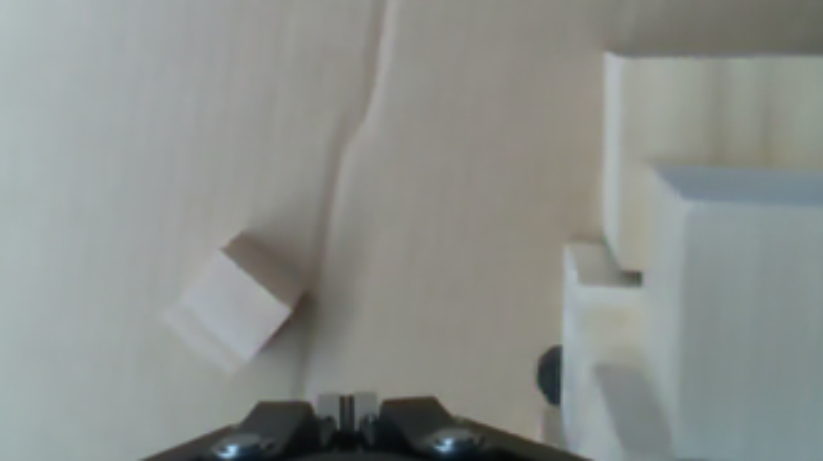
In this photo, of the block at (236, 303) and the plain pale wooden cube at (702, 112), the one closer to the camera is the plain pale wooden cube.
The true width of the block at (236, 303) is 39 mm.
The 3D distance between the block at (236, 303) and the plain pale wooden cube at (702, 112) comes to 155 mm.
